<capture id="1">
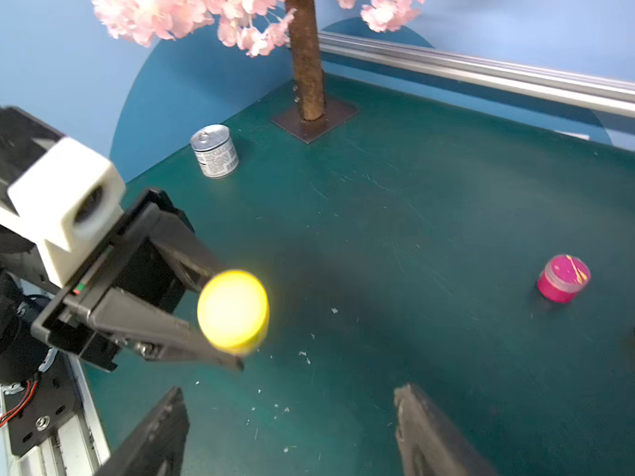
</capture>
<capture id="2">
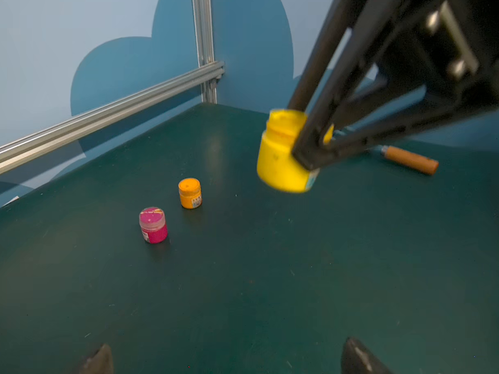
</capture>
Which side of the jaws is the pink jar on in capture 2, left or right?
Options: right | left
left

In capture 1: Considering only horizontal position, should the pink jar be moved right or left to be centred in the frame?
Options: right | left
left

